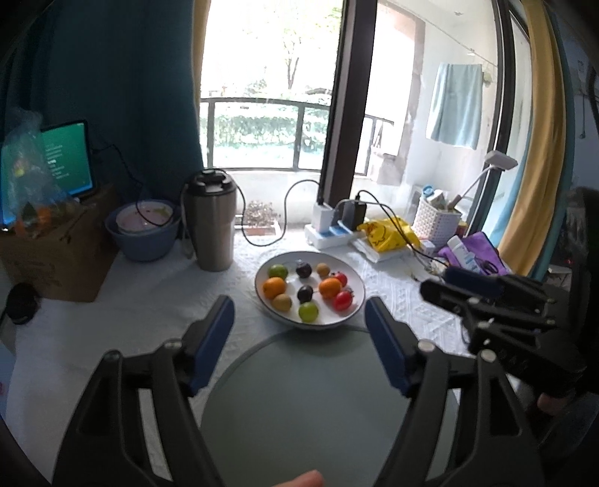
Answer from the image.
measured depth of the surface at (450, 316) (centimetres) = 34.0
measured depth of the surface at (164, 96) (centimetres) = 27.8
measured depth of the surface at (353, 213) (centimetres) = 51.3
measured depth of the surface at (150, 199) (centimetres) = 43.6
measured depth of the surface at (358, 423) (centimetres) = 19.1
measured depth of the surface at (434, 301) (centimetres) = 14.5
